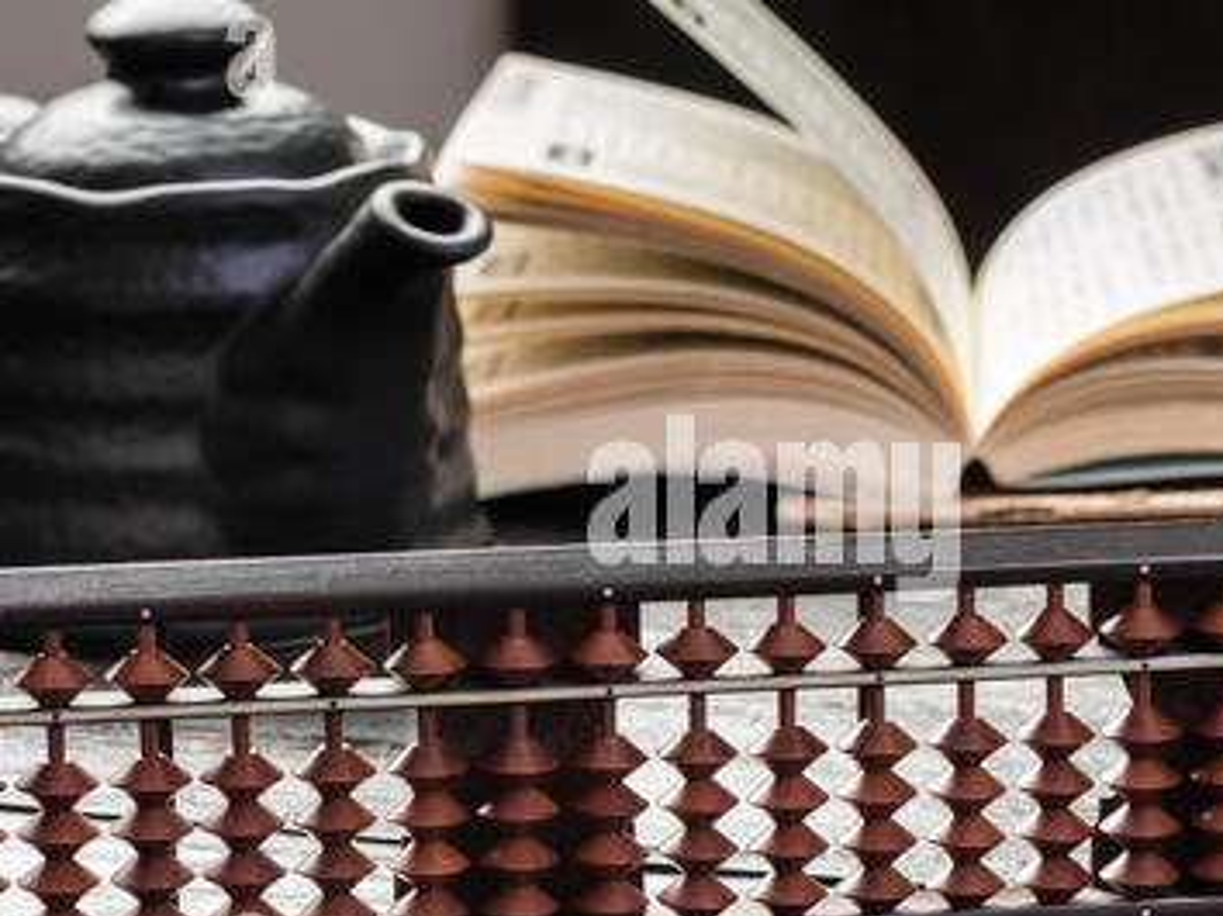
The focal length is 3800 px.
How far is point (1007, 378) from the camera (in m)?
0.793
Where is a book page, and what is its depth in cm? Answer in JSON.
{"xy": [678, 171], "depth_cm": 81.9}
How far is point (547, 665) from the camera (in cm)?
60.6
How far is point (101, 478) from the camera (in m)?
0.734
